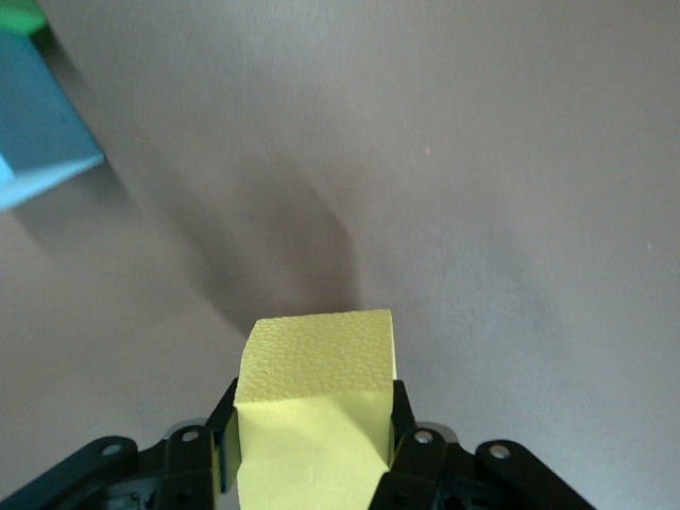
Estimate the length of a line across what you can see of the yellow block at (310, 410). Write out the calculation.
Actual size ~ 4.9 cm
Opposite edges: (237, 410), (391, 410)
Apparent size = 391 - 237 = 154 px
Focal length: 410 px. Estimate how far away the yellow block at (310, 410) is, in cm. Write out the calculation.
Distance = focal length * actual size / apparent size = 410 * 4.9 / 154 = 13.0 cm
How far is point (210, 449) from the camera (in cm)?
10.9
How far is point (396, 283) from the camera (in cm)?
22.5
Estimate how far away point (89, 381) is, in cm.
24.9
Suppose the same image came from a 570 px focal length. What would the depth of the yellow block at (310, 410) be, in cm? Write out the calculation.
Distance = focal length * actual size / apparent size = 570 * 4.9 / 154 = 18.1 cm
